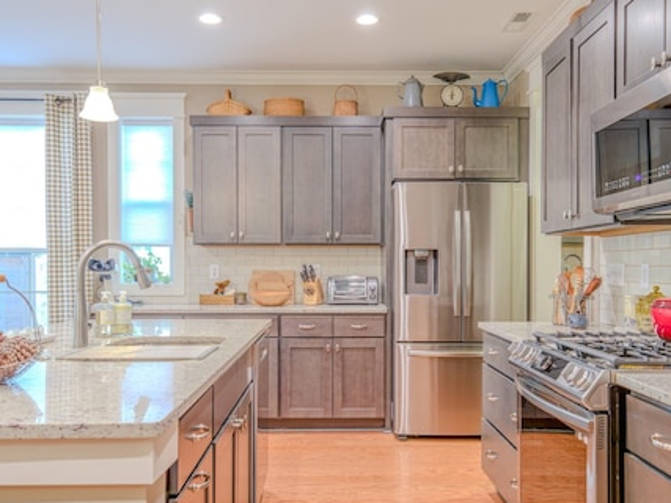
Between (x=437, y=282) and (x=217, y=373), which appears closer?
(x=217, y=373)

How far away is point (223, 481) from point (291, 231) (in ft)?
9.25

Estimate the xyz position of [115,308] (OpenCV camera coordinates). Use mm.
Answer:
(-961, 252, 2489)

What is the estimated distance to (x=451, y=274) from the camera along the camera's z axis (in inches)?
157

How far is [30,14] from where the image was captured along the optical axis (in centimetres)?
367

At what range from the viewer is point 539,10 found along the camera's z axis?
11.7 ft

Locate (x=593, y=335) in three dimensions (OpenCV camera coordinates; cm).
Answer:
(107, 35, 234)

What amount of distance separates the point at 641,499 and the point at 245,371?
1.46m

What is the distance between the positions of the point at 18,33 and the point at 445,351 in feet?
12.0

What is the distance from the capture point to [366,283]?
4547mm

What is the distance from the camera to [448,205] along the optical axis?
13.2 feet

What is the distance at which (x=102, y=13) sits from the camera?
143 inches

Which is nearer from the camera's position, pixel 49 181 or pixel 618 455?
pixel 618 455

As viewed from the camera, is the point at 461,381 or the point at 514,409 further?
the point at 461,381

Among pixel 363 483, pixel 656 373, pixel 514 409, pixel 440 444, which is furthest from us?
pixel 440 444

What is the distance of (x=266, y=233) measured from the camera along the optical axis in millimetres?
4487

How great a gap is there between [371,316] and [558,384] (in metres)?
2.41

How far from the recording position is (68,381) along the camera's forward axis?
57.3 inches

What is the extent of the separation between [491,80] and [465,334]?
6.33ft

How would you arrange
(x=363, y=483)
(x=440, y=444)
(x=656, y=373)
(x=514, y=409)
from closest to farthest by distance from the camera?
(x=656, y=373), (x=514, y=409), (x=363, y=483), (x=440, y=444)

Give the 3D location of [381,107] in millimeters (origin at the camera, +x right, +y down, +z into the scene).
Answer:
(374, -1174, 4710)

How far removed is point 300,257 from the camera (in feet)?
15.5

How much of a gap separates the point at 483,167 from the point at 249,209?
1802 mm
